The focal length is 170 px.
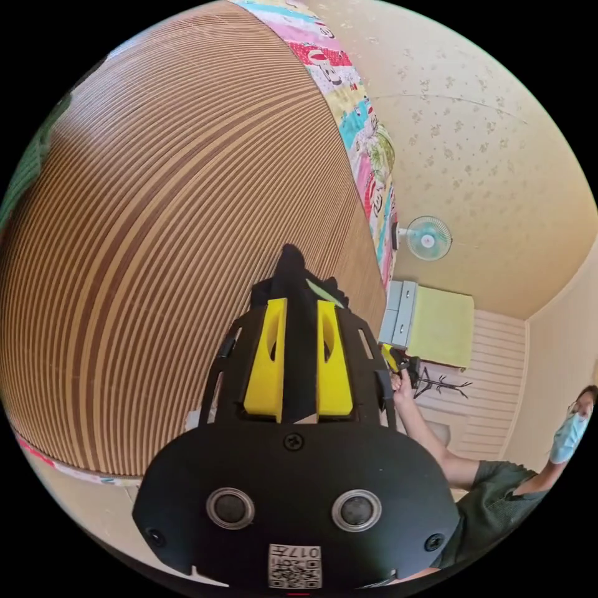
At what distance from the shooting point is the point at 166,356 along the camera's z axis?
175 millimetres

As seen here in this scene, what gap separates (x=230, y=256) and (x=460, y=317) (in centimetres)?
299.2

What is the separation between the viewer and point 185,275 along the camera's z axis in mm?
187

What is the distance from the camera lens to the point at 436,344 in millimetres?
2026

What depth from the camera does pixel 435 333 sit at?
2.078 meters

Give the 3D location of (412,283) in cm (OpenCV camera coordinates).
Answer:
(166.0, -32.5, 234.3)

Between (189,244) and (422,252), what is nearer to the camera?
(189,244)

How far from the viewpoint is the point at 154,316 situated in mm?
161

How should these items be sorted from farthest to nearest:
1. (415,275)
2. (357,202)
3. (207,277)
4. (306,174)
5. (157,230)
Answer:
(415,275)
(357,202)
(306,174)
(207,277)
(157,230)

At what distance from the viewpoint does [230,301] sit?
0.810 feet

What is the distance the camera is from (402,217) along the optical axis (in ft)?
4.820

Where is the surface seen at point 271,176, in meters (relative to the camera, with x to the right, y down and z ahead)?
(-0.057, -0.230, 0.263)

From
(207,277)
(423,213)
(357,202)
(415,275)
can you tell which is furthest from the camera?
(415,275)

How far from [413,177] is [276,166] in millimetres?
1435

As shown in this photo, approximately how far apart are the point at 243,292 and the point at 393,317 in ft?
8.103

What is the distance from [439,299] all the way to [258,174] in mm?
2902

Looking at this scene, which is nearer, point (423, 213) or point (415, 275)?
point (423, 213)

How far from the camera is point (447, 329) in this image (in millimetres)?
2003

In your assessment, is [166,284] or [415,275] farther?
[415,275]

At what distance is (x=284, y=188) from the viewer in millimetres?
296

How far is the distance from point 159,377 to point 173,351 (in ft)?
0.131

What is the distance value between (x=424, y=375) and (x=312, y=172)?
290.6 centimetres

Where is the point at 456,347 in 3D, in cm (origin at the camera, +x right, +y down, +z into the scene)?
(218.8, 61.8, 186.7)
